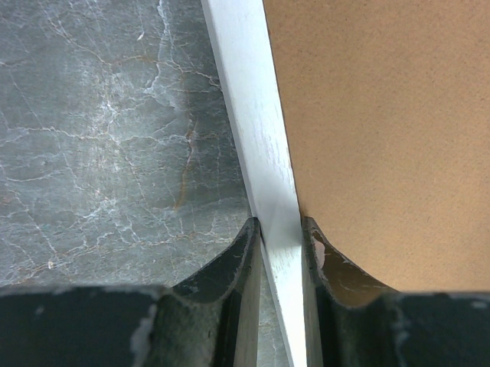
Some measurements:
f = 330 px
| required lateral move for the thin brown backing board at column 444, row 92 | right |
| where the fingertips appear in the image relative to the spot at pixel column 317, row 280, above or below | above |
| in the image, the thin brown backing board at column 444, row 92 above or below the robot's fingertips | above |
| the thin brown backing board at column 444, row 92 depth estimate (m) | 0.154 |
